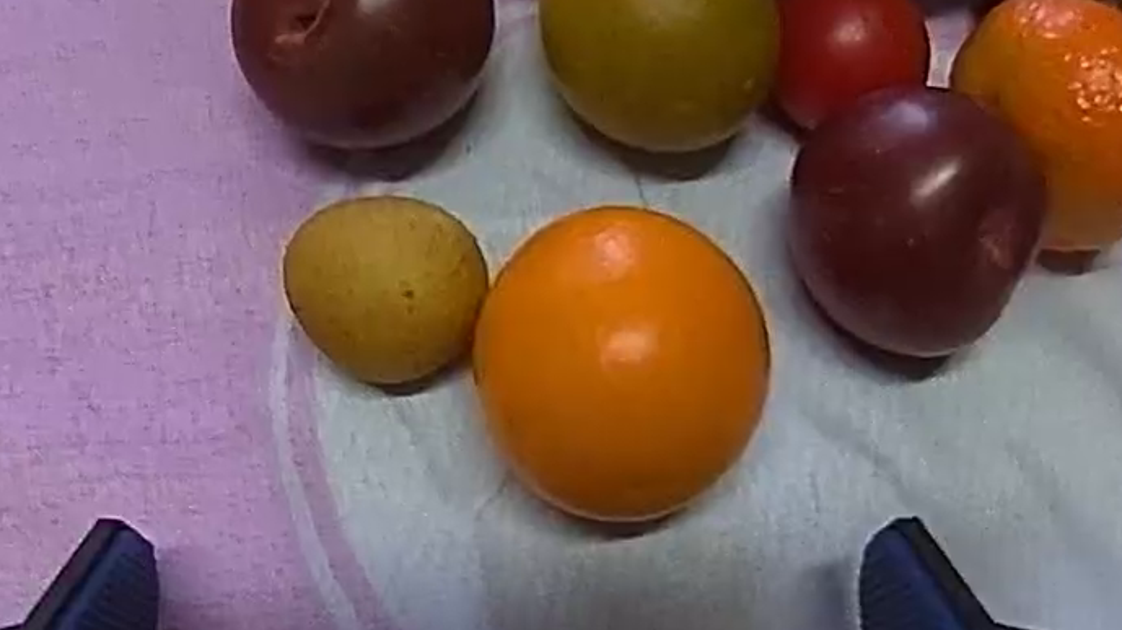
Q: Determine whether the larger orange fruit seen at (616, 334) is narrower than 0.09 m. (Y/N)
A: Y
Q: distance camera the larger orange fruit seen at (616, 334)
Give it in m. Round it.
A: 0.11 m
